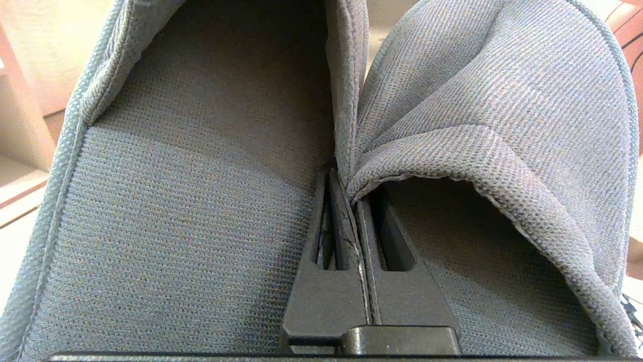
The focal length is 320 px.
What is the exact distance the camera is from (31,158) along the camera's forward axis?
983mm

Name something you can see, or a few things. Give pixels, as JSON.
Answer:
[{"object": "slippers", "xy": [201, 201]}]

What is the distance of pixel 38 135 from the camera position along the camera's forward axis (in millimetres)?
920
